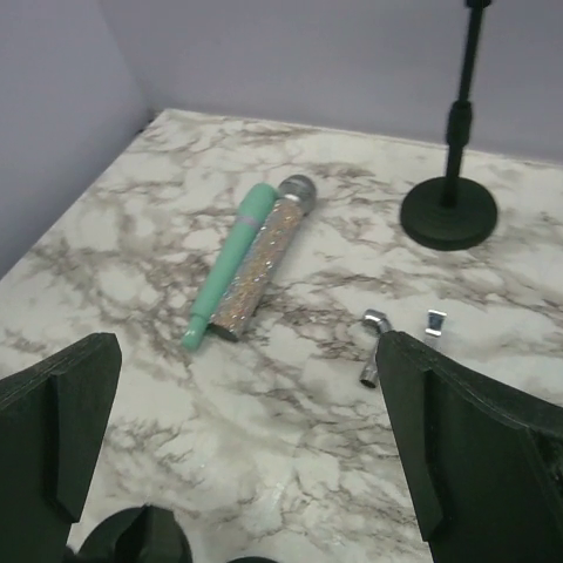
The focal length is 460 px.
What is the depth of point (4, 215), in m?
0.695
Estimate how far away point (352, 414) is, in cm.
43.7
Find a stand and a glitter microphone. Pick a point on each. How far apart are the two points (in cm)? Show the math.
Stand: at (448, 211), depth ≈ 53.1 cm
Glitter microphone: at (298, 192), depth ≈ 57.3 cm
Offset in the image plane ≈ 17.3 cm
Depth offset = 57.3 - 53.1 = 4.2 cm
Straight-line distance = √(offset in the image plane² + depth offset²) = √(17.3² + 4.2²) = 17.8 cm
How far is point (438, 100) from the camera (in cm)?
58.5
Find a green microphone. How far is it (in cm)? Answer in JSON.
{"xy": [256, 205], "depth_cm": 58.0}
